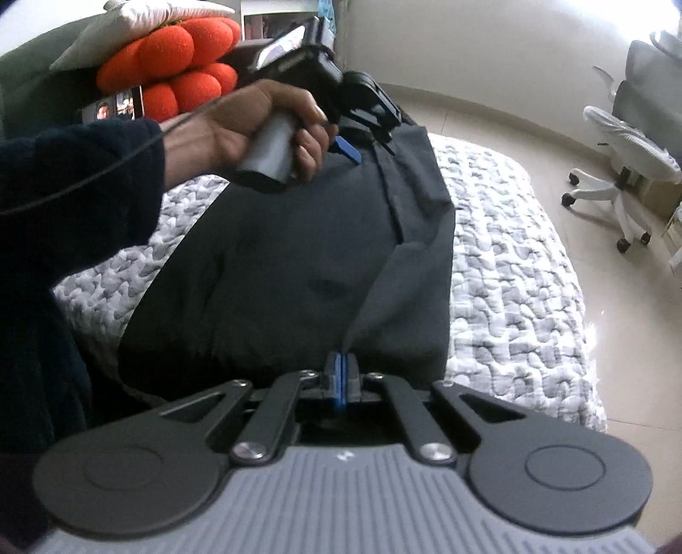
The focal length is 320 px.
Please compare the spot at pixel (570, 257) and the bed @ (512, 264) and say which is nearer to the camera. bed @ (512, 264)
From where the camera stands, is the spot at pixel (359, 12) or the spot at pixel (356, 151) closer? spot at pixel (356, 151)
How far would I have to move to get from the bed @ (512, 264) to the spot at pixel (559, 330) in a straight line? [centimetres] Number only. 8.5
